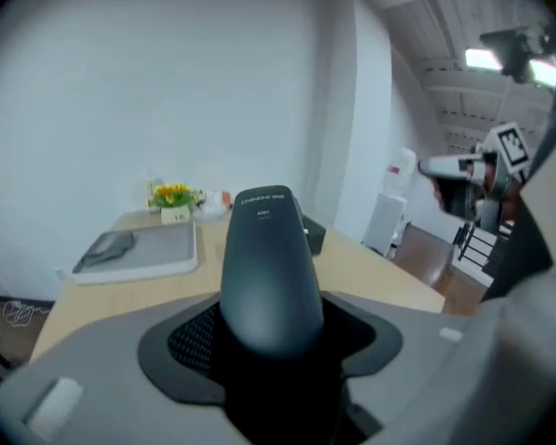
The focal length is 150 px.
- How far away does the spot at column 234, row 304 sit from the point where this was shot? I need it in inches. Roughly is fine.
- approximately 3 inches
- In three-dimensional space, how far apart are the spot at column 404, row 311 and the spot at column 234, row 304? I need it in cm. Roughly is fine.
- approximately 10 centimetres
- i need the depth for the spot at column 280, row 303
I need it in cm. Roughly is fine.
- approximately 8 centimetres
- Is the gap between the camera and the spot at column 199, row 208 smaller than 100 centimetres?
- yes
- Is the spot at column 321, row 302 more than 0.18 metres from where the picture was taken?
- no
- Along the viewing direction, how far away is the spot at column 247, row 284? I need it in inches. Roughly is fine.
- approximately 4 inches
